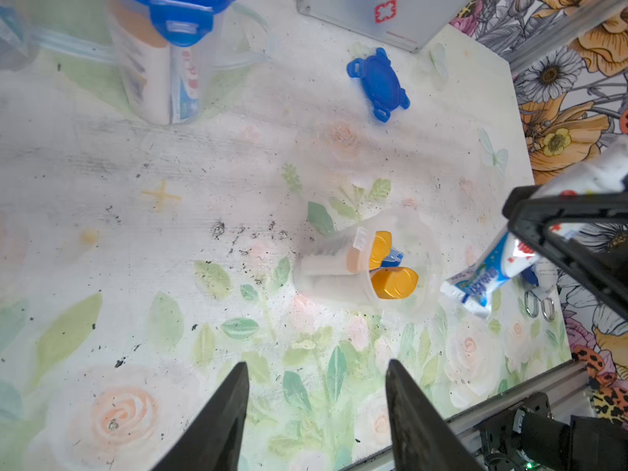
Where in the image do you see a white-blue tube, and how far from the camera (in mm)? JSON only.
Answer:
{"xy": [490, 267], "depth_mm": 142}

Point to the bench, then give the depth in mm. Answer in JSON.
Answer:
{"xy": [196, 183], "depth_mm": 271}

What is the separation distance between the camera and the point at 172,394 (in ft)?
0.77

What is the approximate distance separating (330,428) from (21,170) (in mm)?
358

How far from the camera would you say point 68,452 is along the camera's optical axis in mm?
199

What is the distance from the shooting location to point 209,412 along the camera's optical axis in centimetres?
7.3

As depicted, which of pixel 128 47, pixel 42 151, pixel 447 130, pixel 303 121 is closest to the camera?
pixel 128 47

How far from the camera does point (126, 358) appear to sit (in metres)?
0.22

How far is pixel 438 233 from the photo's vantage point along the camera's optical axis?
17.10 inches

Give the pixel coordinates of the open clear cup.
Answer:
[412,222]

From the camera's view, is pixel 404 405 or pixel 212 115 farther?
pixel 212 115

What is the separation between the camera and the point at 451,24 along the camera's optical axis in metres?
0.61

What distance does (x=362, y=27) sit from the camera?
415mm

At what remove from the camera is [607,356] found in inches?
22.34

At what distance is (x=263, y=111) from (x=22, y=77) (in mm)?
207

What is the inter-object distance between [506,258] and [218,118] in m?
0.29

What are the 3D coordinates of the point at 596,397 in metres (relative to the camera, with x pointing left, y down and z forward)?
(-0.634, 0.340, 0.583)

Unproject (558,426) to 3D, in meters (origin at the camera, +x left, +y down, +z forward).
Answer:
(-0.349, 0.254, 0.373)

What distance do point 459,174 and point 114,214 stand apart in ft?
1.74

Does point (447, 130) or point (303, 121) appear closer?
point (303, 121)
